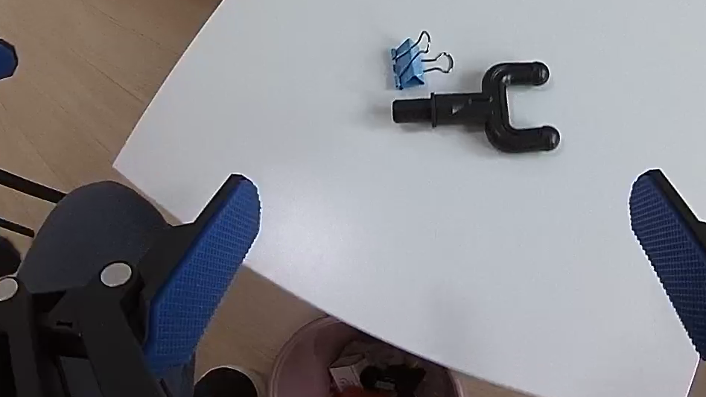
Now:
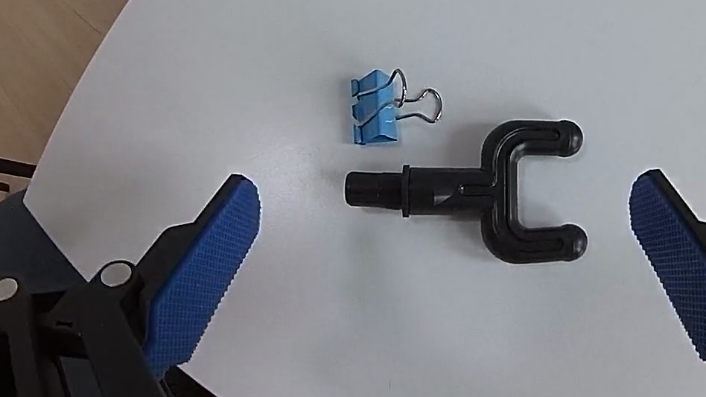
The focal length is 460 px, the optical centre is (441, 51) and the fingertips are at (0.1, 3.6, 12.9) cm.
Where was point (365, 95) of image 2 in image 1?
[401, 56]
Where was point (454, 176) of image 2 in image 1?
[465, 97]
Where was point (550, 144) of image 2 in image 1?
[527, 75]
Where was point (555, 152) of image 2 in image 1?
[530, 81]
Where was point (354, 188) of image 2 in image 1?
[398, 110]
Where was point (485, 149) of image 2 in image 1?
[483, 80]
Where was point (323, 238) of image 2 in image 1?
[375, 150]
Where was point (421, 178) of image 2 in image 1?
[443, 100]
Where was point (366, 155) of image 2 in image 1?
[404, 93]
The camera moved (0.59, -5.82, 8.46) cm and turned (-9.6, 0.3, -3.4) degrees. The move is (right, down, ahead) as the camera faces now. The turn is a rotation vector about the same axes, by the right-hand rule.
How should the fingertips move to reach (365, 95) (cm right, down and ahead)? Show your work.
In image 1: (401, 56)
Lens distortion: small
Without the rotation = (401, 56) rotated by (9.6, -0.3, 3.4) degrees = (400, -24)
Shift in y = -24 - 95 = -119 px
Pixels from centre = -24 - 51 = -75 px
Depth = (focal length · move down - pixels from centre · move ahead) / shift = (460 · (-5.82) - (-75) · 8.46) / (-119) = (-2677.2 - (-634.5)) / (-119) = -2042.7 / (-119) = 17.2 cm
Right of the camera = (x - centre x) · depth / focal length = (365 - 441) · 17.2 / 460 = -2.8 cm
Down from the camera = (y - centre y) · depth / focal length = (95 - 51) · 17.2 / 460 = 1.6 cm
Offset = (right, down, depth) - fingertips = (-2.8, 1.6, 17.2) - (0.1, 3.6, 12.9) = (-2.9, -2.0, 4.3) cm
Between the fingers? no
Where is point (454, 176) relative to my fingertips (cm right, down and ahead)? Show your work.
In image 1: (465, 97)
Lens distortion: small
Without the rotation = (465, 97) rotated by (9.6, -0.3, 3.4) degrees = (462, 21)
Shift in y = 21 - 176 = -155 px
Pixels from centre = 21 - 51 = -30 px
Depth = (focal length · move down - pixels from centre · move ahead) / shift = (460 · (-5.82) - (-30) · 8.46) / (-155) = (-2677.2 - (-253.8)) / (-155) = -2423.4 / (-155) = 15.6 cm
Right of the camera = (x - centre x) · depth / focal length = (454 - 441) · 15.6 / 460 = 0.4 cm
Down from the camera = (y - centre y) · depth / focal length = (176 - 51) · 15.6 / 460 = 4.2 cm
Offset = (right, down, depth) - fingertips = (0.4, 4.2, 15.6) - (0.1, 3.6, 12.9) = (0.3, 0.6, 2.7) cm
Between the fingers? no
